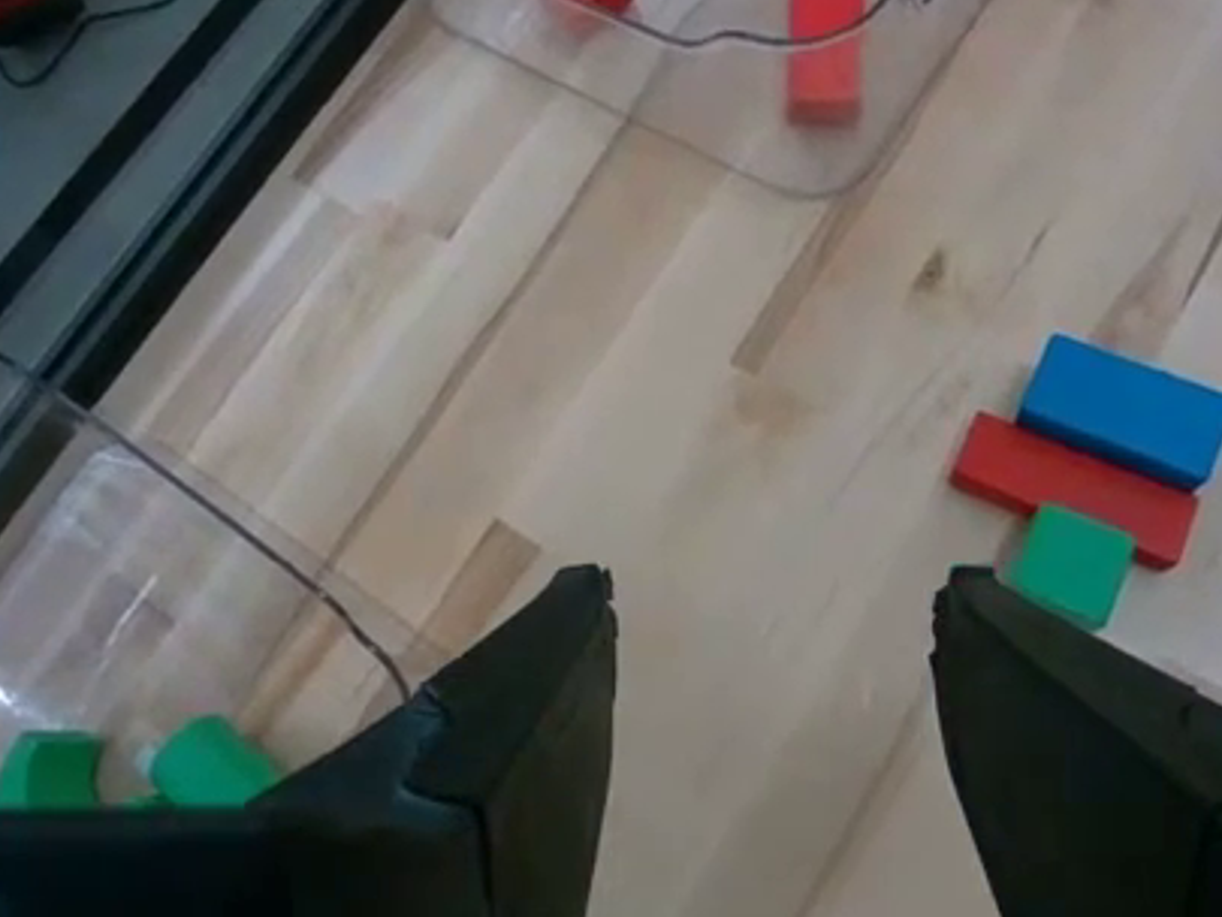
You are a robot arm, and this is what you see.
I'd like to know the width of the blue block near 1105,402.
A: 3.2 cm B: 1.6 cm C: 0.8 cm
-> A
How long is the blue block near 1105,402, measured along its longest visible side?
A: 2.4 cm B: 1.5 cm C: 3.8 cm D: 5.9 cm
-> D
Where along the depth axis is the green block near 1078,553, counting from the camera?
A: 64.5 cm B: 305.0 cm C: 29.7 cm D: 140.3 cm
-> C
